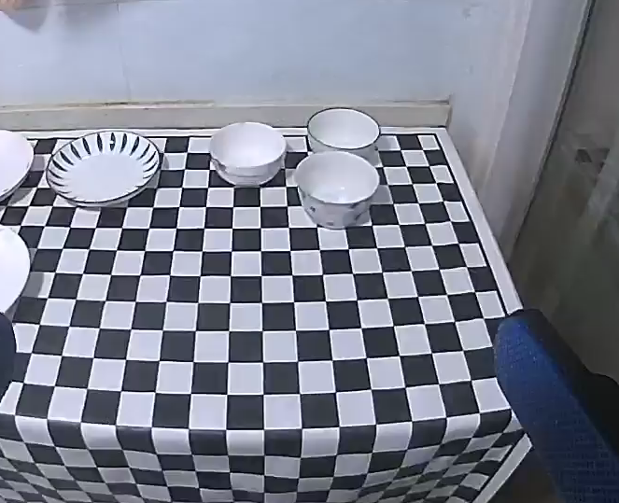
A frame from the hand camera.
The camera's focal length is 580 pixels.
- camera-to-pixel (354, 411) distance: 24 inches
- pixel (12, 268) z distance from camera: 28 inches
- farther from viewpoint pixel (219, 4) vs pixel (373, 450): pixel (219, 4)
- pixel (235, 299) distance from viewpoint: 28 inches
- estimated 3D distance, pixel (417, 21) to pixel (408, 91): 5 inches
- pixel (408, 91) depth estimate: 37 inches
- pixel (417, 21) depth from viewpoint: 33 inches
